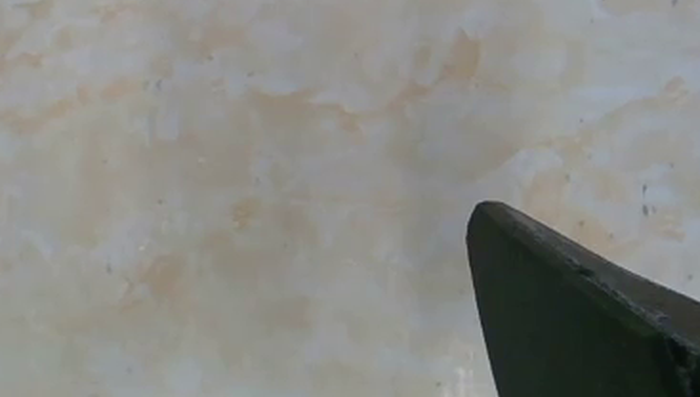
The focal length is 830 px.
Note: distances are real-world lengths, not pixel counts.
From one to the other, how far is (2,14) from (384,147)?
0.215m

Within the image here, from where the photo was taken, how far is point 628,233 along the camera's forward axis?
0.318 meters

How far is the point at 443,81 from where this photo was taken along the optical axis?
33.9 centimetres

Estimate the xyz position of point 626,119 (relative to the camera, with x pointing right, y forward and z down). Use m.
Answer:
(0.101, 0.319, -0.030)

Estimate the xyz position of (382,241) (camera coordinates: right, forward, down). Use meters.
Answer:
(0.012, 0.343, 0.017)

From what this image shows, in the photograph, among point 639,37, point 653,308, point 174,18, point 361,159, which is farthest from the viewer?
point 174,18

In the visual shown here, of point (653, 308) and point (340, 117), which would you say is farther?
point (340, 117)

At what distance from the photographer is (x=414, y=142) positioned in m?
0.341

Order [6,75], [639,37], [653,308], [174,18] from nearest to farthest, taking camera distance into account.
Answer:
[653,308], [639,37], [174,18], [6,75]

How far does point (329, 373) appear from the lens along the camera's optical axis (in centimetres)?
34.7

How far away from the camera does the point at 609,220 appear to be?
1.049ft

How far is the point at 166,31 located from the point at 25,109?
3.40 inches

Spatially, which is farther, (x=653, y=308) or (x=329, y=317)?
(x=329, y=317)

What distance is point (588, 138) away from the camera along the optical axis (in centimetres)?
32.3

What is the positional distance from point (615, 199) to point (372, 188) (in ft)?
0.300

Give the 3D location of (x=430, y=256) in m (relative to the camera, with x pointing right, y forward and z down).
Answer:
(0.030, 0.338, 0.022)

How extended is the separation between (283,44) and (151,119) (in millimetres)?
72

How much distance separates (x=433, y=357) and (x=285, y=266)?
7.0 centimetres

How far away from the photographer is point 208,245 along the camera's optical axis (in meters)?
0.365

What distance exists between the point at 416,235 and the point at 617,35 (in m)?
0.108

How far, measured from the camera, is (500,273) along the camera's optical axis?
0.454 feet

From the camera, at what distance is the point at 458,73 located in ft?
1.105
